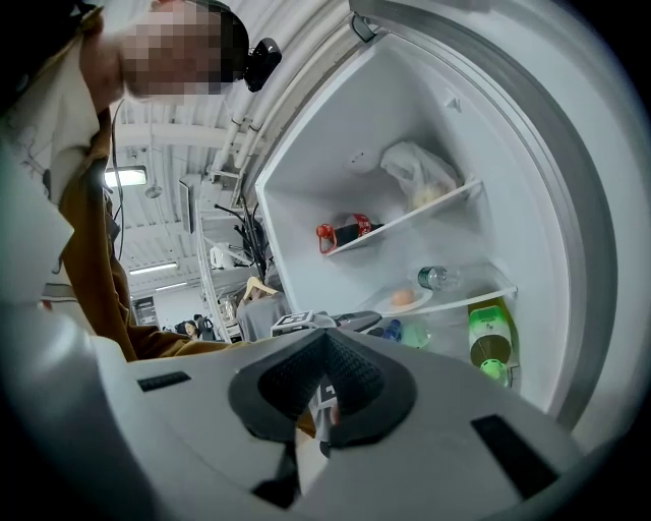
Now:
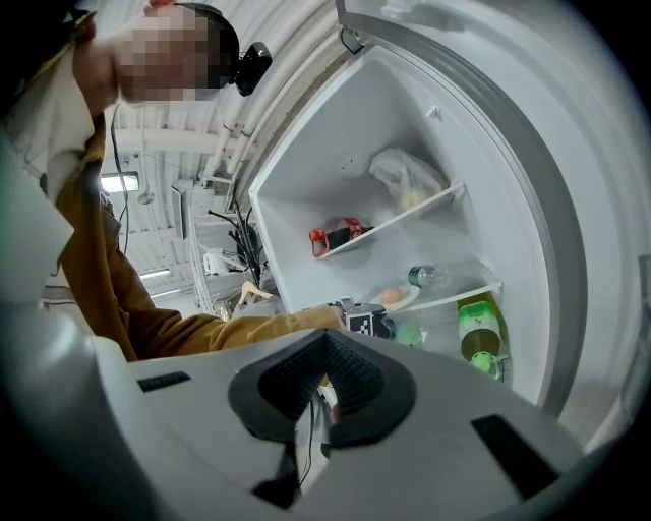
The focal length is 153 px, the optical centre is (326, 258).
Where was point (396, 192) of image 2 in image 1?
[408, 188]
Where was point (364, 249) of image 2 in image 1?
[373, 247]
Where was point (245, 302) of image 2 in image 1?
[250, 297]
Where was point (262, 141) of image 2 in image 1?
[271, 136]
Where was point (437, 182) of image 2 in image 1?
[452, 179]
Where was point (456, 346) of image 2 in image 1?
[464, 351]
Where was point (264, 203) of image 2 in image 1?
[271, 197]
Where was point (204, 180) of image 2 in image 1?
[212, 175]
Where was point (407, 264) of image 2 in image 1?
[417, 264]
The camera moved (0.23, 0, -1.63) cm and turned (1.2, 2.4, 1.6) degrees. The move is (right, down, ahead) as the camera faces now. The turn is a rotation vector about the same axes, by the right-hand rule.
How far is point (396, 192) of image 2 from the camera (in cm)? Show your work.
Match in image 1: (408, 188)
Lens distortion: too large to triangulate
Depth ≈ 40.9 cm
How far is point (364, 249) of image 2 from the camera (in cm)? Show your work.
Match in image 1: (373, 247)
Lens distortion: small
Corrected for the turn = (373, 247) rotated by (-1.2, -2.4, -1.6) degrees = (366, 249)
Shift in x = 366 − 364 = 2 px, too small to triangulate
Depth ≈ 67.4 cm
